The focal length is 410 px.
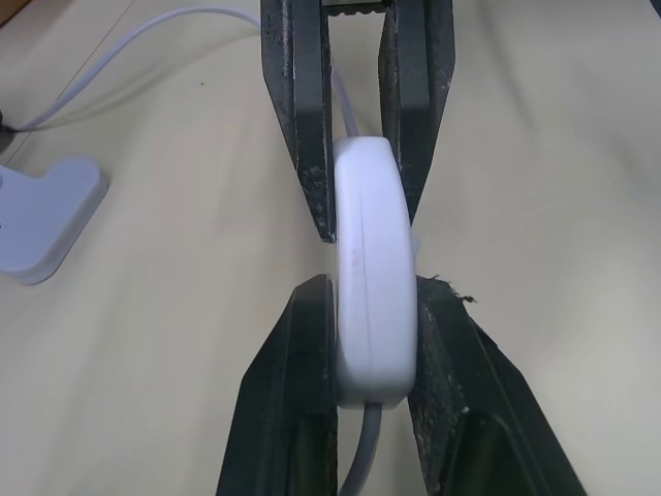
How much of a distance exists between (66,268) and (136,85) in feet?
0.46

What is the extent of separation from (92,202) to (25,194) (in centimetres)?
3.2

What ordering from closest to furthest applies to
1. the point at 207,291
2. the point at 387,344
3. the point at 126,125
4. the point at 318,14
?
1. the point at 387,344
2. the point at 318,14
3. the point at 207,291
4. the point at 126,125

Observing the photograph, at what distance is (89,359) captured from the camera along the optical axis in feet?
0.56

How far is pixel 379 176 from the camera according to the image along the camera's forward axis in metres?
0.08

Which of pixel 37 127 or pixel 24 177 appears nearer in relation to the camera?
pixel 24 177

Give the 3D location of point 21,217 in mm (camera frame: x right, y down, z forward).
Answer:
(-156, -16, 202)

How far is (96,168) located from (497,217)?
20.6 centimetres

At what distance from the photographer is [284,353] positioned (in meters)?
0.07

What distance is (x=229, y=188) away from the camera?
20.8 cm

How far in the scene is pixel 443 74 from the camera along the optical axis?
0.10 metres

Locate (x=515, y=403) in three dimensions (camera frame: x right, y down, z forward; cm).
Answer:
(2.8, 2.3, 6.1)

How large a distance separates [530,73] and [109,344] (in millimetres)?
241

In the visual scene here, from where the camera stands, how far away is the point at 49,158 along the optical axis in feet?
0.81

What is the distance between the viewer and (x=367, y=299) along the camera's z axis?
7.0 cm

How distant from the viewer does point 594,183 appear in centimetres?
16.7

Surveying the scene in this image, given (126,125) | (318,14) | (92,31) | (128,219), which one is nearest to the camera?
(318,14)

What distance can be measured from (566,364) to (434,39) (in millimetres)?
106

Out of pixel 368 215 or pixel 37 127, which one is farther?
pixel 37 127

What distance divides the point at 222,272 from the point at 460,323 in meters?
0.13

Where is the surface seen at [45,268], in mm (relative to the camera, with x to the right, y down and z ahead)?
(-140, 9, 198)

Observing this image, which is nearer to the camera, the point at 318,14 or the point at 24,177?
the point at 318,14

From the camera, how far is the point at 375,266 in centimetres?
7.2
